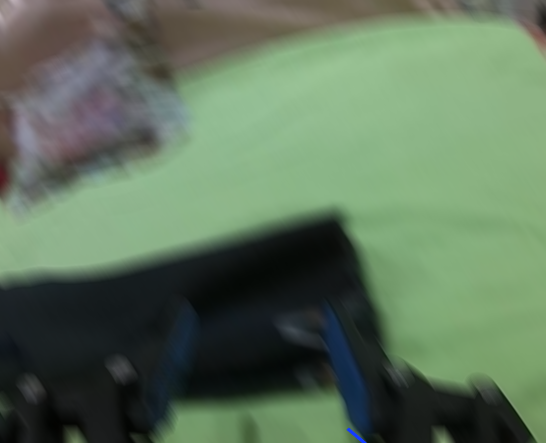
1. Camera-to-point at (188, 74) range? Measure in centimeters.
51.0
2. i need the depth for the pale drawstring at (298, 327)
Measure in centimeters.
18.5
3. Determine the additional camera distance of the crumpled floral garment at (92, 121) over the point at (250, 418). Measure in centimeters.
28.3
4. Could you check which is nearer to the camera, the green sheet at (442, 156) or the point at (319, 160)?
green sheet at (442, 156)
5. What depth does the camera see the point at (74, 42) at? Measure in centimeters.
43.1
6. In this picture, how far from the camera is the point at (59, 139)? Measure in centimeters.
45.8
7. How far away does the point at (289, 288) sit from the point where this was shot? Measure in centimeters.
20.9
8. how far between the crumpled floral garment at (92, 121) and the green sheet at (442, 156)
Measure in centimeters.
50.3
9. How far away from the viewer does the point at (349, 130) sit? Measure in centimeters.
32.8
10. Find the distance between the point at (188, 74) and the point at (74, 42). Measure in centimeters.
23.9
